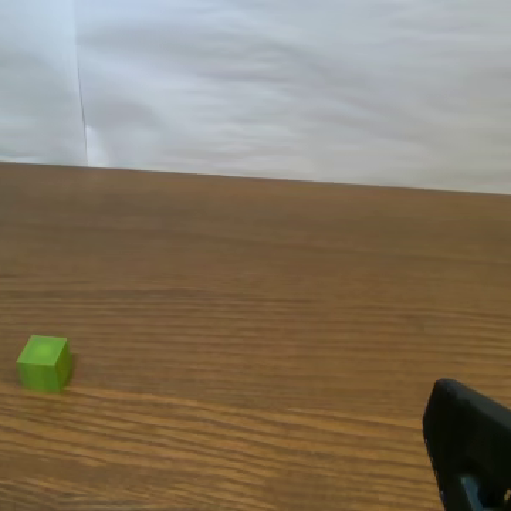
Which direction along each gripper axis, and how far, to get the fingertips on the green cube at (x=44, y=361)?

Left by 10.3 cm / down by 13.1 cm / forward by 16.4 cm.

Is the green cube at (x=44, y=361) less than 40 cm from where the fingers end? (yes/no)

Yes.

